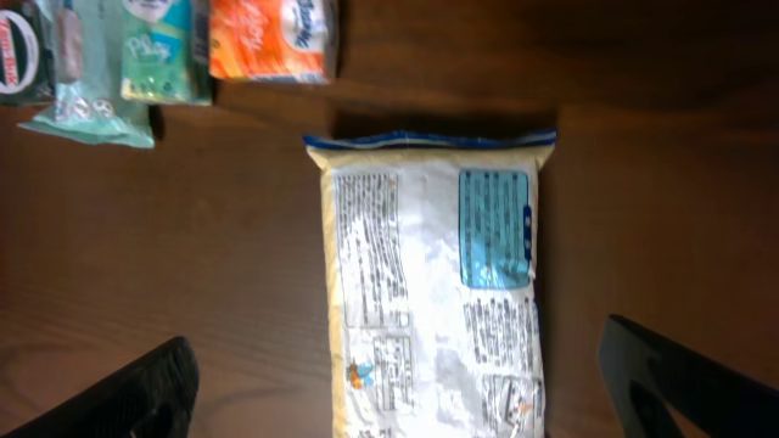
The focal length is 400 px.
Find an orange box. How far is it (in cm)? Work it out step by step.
Position in the image: (274, 35)
Edges: (211, 41), (336, 41)
Size in pixels = 336 - 211 = 125 px
Physical size ≈ 7.3 cm
Distance = focal length · physical size / size in pixels = 400 · 7.3 / 125 = 23.4 cm
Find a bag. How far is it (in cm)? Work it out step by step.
Position in the image: (431, 195)
Edges: (327, 286), (532, 283)
Size in pixels = √((532 - 327)² + (286 - 283)²) = 205 px
Physical size ≈ 10.5 cm
Distance = focal length · physical size / size in pixels = 400 · 10.5 / 205 = 20.5 cm
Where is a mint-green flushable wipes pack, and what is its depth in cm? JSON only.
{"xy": [166, 78], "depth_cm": 23.9}
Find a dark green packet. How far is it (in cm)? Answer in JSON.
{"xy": [26, 26], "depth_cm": 26.8}
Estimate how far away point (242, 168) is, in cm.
26.7
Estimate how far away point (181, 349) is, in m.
0.090
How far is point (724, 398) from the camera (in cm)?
6.1
